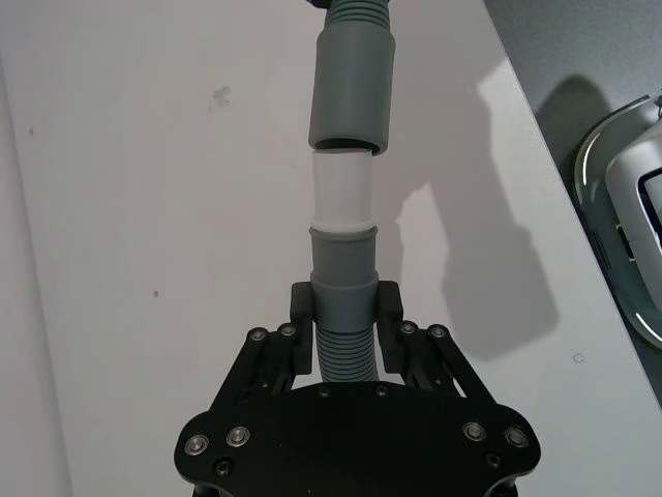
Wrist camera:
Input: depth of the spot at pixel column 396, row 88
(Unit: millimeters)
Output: around 270mm
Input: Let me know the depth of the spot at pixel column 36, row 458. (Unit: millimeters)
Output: around 384mm
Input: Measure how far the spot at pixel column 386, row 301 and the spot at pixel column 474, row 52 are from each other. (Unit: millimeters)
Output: around 180mm
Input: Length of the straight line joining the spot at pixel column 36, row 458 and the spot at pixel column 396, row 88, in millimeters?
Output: around 459mm
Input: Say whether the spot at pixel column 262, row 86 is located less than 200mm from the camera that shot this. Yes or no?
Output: no
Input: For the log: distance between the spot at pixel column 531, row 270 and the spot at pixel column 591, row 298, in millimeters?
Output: around 36mm
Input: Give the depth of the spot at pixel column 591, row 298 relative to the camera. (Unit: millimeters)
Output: around 235mm
